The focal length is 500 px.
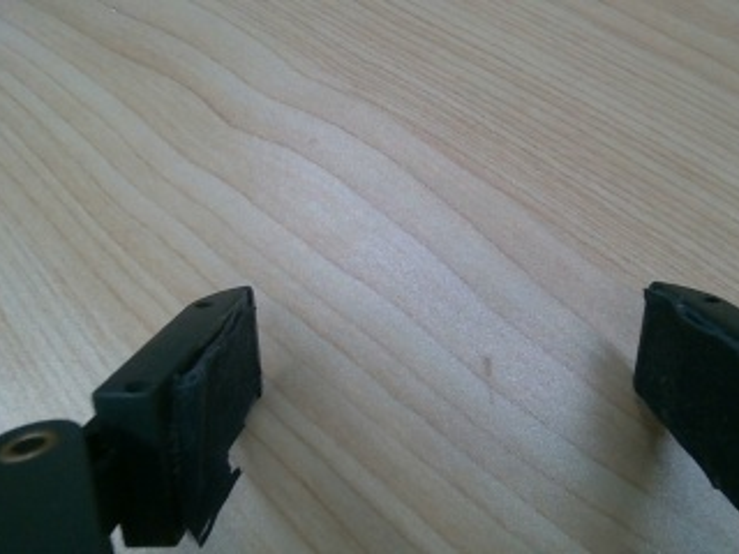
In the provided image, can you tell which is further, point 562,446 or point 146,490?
point 562,446

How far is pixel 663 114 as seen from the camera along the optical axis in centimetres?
13.6

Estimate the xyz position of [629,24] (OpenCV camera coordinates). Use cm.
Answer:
(8.4, -8.2, 15.5)

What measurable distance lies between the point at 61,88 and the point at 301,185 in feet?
0.27

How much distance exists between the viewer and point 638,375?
0.10 meters

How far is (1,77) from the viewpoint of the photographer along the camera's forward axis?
0.16m

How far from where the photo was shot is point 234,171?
13.3 cm

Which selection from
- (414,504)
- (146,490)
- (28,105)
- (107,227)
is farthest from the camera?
(28,105)

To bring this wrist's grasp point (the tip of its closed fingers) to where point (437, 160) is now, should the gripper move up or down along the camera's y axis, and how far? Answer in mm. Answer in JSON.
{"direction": "up", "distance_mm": 37}

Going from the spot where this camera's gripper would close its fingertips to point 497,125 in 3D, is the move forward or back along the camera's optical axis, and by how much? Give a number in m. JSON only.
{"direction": "forward", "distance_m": 0.025}

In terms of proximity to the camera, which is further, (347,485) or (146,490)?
(347,485)

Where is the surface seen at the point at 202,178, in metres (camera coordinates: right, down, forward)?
(-0.043, -0.025, 0.132)

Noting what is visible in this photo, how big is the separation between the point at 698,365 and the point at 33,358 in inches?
4.92

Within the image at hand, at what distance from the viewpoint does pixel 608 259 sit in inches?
4.49

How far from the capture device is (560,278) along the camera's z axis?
11.3 centimetres

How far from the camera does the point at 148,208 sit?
0.13m

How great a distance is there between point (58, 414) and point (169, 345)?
5.2cm

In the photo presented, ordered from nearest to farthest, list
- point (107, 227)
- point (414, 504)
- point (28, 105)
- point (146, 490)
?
point (146, 490) < point (414, 504) < point (107, 227) < point (28, 105)

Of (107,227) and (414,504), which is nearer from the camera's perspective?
(414,504)

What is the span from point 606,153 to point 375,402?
3.54 inches

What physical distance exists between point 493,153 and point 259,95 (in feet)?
0.23

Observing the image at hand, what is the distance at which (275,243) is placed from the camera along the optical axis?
12.1 centimetres

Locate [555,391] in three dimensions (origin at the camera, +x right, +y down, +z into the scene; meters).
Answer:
(0.038, 0.023, 0.100)

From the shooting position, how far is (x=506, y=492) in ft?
0.30

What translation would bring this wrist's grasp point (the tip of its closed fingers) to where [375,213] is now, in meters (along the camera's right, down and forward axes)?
(-0.015, -0.022, 0.013)

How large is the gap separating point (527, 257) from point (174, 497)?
0.09 m

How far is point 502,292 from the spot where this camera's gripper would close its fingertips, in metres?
0.01
